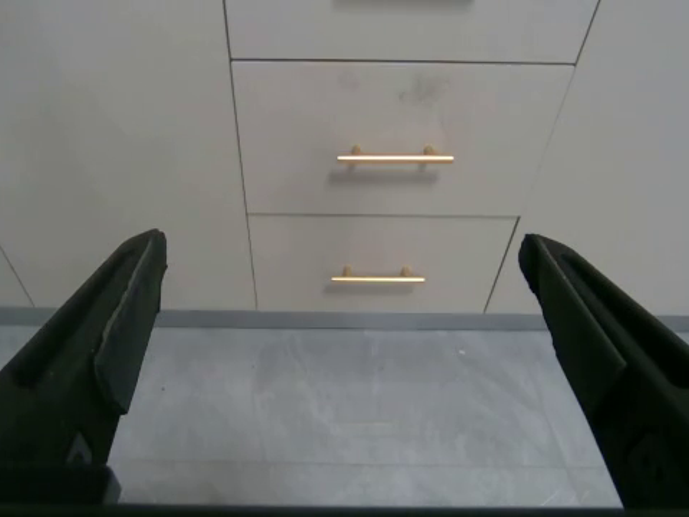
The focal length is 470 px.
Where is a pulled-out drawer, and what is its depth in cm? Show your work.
Position in the image: (392, 264)
Edge pixels: (254, 263), (498, 266)
Size in the image = √((498 - 254)² + (266 - 263)²) = 244 px
Physical size ≈ 42.6 cm
Depth = focal length × physical size / size in the image = 470 × 42.6 / 244 = 82.1 cm
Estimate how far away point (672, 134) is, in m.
0.64
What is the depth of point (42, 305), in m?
0.89
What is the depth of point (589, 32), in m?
0.55
